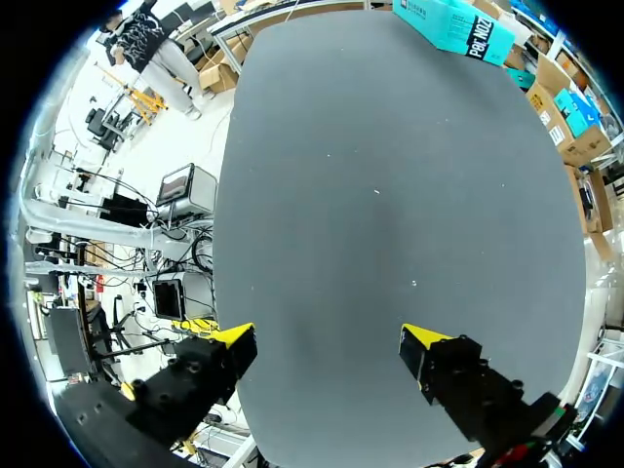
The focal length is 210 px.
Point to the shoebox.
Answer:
(458, 25)

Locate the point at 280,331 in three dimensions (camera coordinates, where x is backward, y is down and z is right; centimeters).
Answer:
(-23.0, 10.1, -5.4)

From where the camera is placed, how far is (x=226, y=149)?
0.916 ft

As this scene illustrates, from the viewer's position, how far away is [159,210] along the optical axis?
84.7cm

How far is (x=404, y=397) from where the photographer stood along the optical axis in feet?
0.637

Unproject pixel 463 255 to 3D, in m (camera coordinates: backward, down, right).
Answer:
(-0.205, 0.009, 0.165)

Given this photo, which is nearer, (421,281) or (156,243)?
(421,281)

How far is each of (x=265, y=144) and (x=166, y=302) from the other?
935 millimetres

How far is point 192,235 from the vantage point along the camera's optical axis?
3.220 ft

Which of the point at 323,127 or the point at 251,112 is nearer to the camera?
the point at 323,127

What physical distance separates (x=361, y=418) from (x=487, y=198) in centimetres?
33.8

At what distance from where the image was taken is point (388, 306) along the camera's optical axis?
21.4cm

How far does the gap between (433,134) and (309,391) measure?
385mm

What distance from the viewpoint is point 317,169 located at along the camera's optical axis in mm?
247

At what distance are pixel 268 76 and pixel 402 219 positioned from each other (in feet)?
1.251

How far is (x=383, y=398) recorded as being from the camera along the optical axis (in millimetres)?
198

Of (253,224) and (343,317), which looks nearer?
(343,317)

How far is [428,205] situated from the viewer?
0.219 meters
